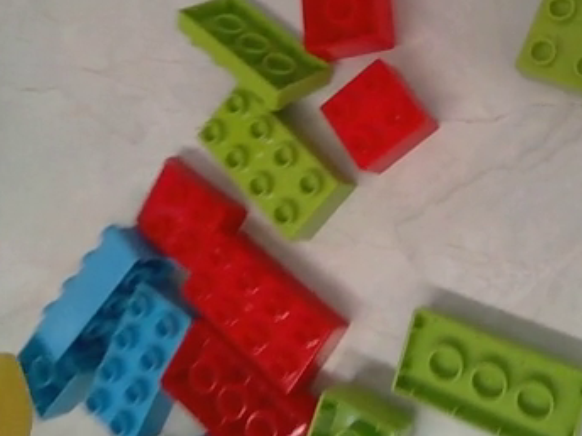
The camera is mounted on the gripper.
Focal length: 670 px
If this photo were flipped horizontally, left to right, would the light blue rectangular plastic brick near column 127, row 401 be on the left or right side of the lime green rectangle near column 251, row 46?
right
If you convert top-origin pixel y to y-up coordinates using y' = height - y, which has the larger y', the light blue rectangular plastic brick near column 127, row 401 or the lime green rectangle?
the lime green rectangle
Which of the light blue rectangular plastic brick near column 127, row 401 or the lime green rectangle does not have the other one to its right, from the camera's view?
the lime green rectangle
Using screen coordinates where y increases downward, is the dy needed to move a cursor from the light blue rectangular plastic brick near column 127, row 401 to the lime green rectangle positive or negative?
negative
